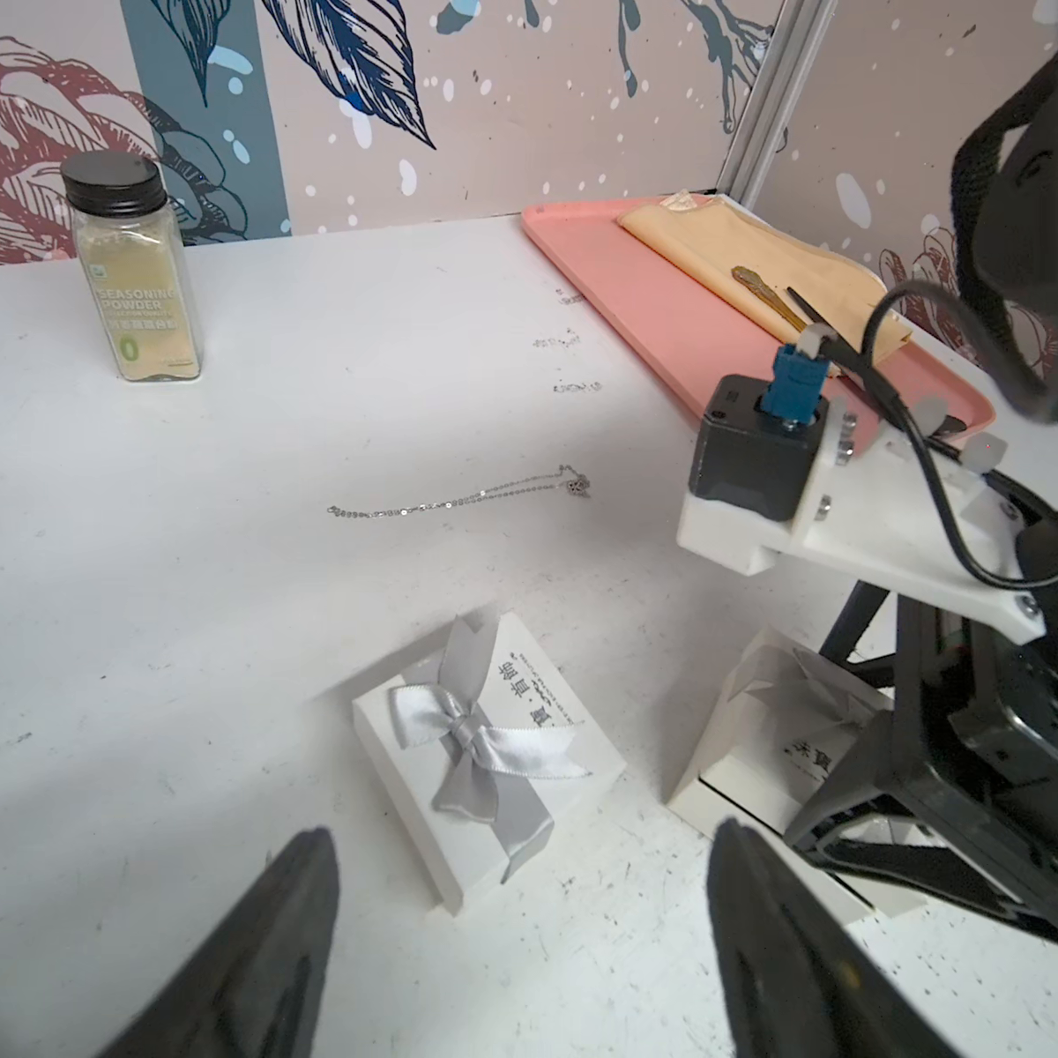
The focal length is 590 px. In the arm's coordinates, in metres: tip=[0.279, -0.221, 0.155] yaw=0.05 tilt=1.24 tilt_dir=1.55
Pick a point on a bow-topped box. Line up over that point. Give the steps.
Bow-topped box: pixel (492, 755)
Going straight down, the gripper lands at: (441, 998)
Gap right in the picture ≈ 0.009 m
Gap up in the picture ≈ 0.059 m
Picture right, in the arm's axes = (cos(yaw), sin(yaw)) = (cos(0.05), sin(0.05)) = (0.999, 0.050)
Picture up, in the arm's axes = (-sin(yaw), cos(yaw)) = (-0.050, 0.999)
Move = gap right × picture right + gap up × picture up = 0.009 × (0.999, 0.050) + 0.059 × (-0.050, 0.999) = (0.006, 0.059) m
New position = tip + move = (0.279, -0.221) + (0.006, 0.059) = (0.285, -0.162) m
Distance to move = √(0.006² + 0.059²) = 0.059 m
Lined up to begin with (within 0.02 m)? 0.059 ≥ 0.02, so no
